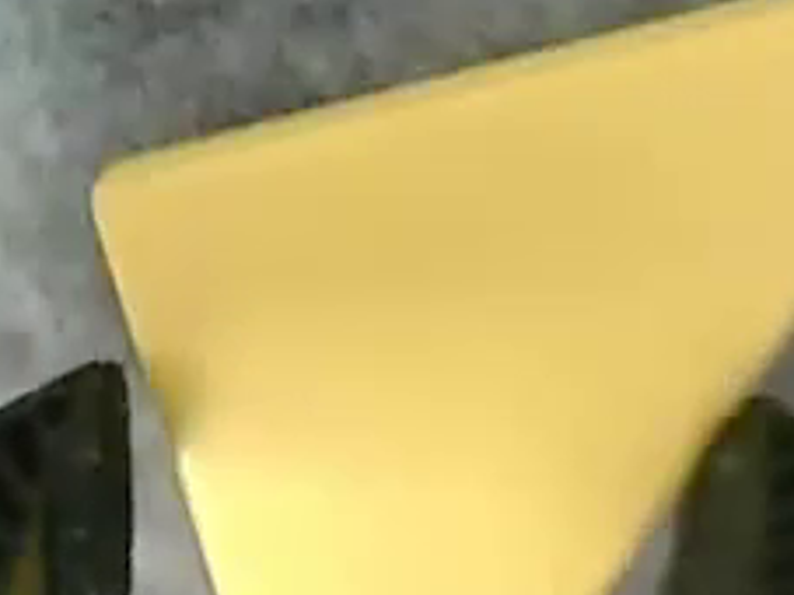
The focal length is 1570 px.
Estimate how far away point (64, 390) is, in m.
0.12
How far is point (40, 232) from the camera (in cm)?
12.9
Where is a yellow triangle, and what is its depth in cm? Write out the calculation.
Position in the image: (452, 320)
Edge pixels: (246, 131), (698, 450)
Size in the image = √((698 − 246)² + (450 − 131)²) = 553 px
True size ≈ 4.2 cm
Distance from the camera = focal length × true size ÷ size in the image = 1570 × 4.2 ÷ 553 = 11.9 cm
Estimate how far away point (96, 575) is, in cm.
11.4
